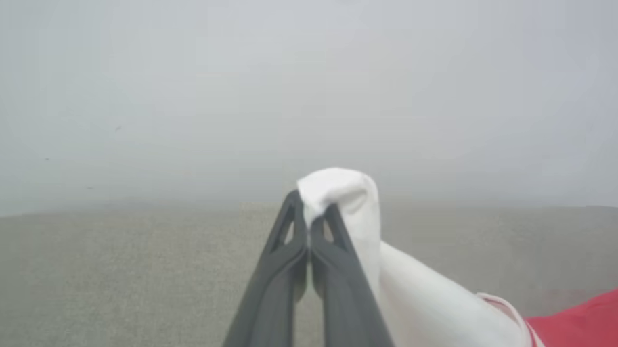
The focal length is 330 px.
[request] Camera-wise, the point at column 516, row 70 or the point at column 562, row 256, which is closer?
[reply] point at column 562, row 256
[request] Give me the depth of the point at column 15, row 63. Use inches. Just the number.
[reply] 17.8
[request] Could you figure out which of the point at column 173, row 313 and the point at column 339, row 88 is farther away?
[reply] point at column 339, row 88
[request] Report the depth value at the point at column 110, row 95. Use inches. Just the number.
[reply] 19.4
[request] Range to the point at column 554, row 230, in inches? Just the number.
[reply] 18.5
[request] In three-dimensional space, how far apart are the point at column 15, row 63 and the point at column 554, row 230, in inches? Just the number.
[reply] 31.3
